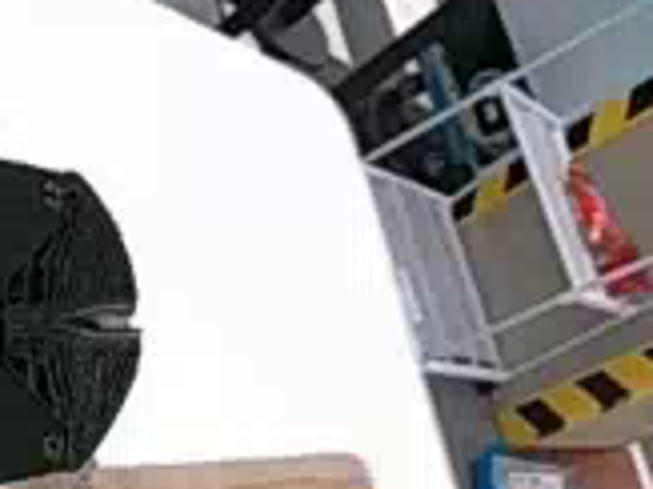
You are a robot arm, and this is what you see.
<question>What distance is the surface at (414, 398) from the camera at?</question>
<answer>20.1 inches</answer>
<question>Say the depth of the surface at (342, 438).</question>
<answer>17.7 inches</answer>
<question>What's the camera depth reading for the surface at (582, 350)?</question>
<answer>81.3 inches</answer>
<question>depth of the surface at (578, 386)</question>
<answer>81.8 inches</answer>
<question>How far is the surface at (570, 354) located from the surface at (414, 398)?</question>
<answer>66.2 inches</answer>
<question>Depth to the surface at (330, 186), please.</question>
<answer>21.8 inches</answer>
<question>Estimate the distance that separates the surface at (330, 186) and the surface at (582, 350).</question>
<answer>65.5 inches</answer>
